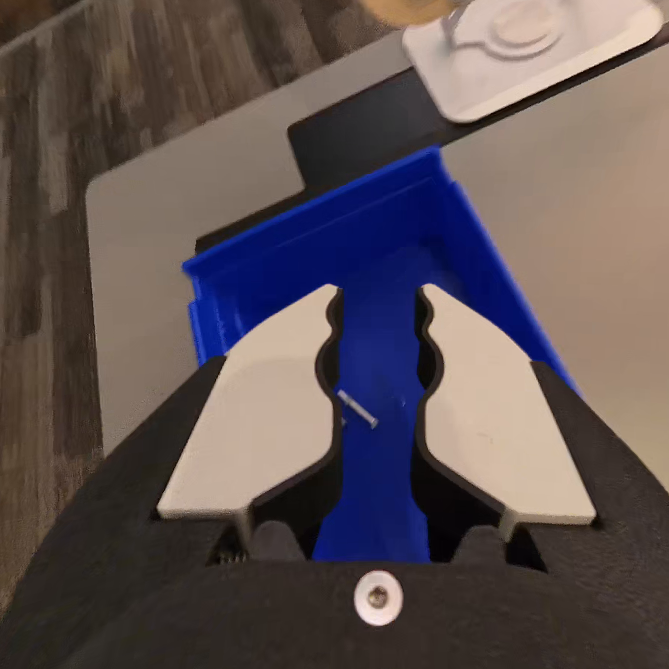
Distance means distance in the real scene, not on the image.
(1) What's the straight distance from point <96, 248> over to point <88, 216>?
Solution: I get 2.1 inches.
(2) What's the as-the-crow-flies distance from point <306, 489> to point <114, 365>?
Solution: Around 17.2 inches, point to point.
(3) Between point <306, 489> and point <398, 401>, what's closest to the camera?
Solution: That would be point <306, 489>.
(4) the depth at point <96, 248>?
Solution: Approximately 20.1 inches.
